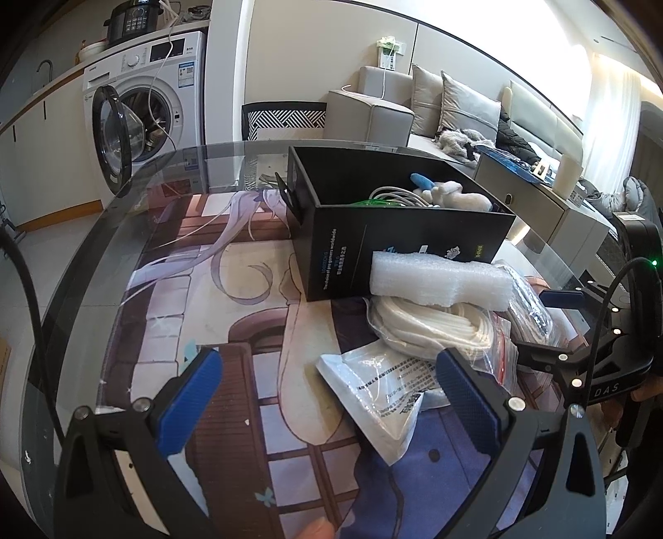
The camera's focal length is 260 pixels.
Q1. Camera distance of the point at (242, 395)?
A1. Around 12.3 centimeters

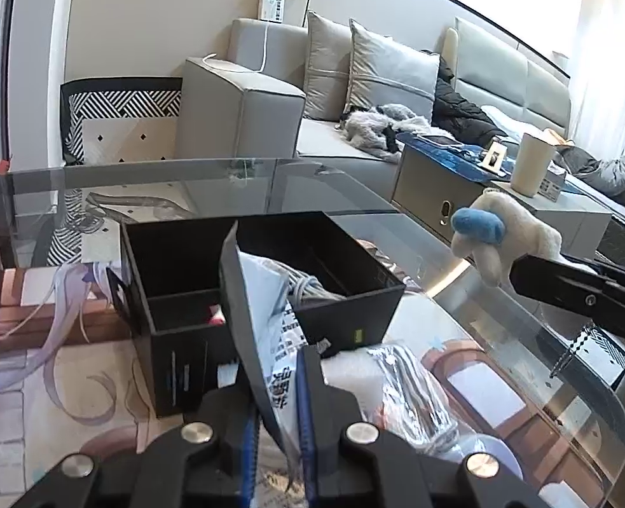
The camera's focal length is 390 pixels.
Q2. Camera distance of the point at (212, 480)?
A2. Around 6.8 centimeters

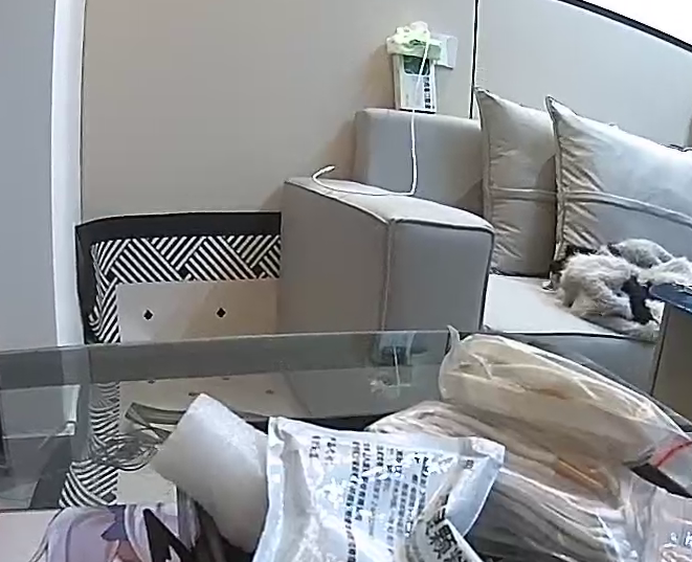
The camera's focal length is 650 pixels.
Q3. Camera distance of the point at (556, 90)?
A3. Around 183.8 centimeters

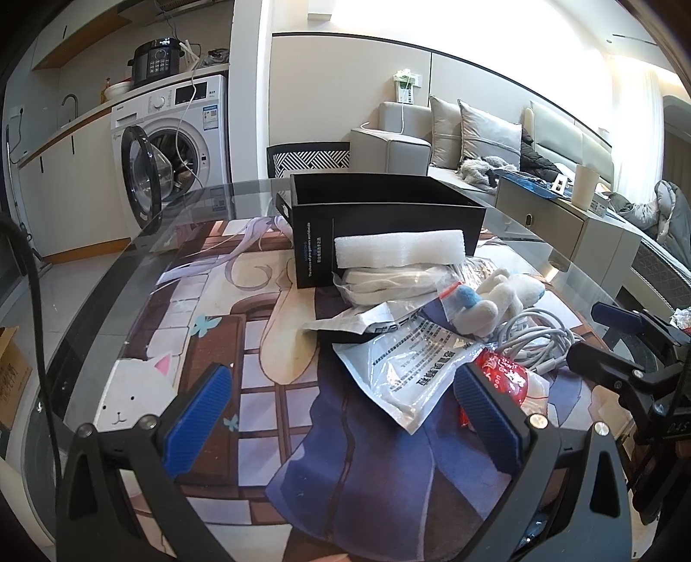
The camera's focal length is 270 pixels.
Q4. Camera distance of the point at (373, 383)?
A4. Around 14.1 centimeters

